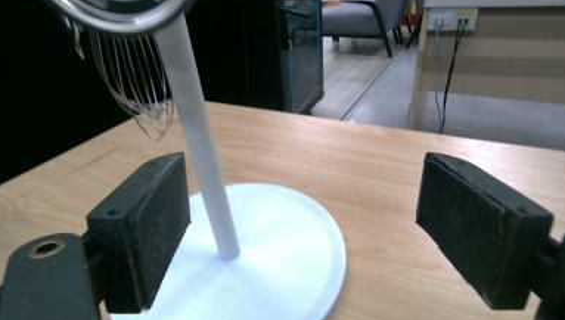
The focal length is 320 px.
Between the point at 264,2 and the pole @ 195,133, which is further from where the shot was taken? Answer: point at 264,2
Report the depth value at the point at 520,25. Answer in cm. Digits only. Answer: 118
Find which of the point at 387,180 and the point at 338,18 lies farther from the camera. Answer: point at 338,18
I need the actual distance from the pole @ 195,133 to the point at 139,210, not the on-screen one. Answer in cm. Digits only. Answer: 15
Between the point at 368,6 and the point at 31,43, what's closest to the camera? Answer: point at 31,43
the depth at the point at 139,210, in cm? Digits only. Answer: 7
